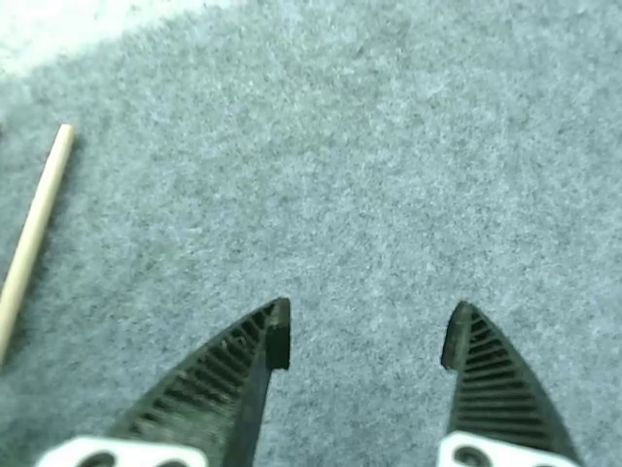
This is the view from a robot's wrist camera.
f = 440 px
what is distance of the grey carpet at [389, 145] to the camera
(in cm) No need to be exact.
16 centimetres
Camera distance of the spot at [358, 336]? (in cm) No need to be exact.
15 centimetres
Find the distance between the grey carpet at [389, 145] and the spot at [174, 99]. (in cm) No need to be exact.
8 centimetres
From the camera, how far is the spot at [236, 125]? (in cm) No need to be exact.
16 centimetres
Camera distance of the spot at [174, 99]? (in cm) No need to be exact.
15 centimetres
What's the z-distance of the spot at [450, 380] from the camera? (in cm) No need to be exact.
15 centimetres
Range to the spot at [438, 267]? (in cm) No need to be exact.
16 centimetres
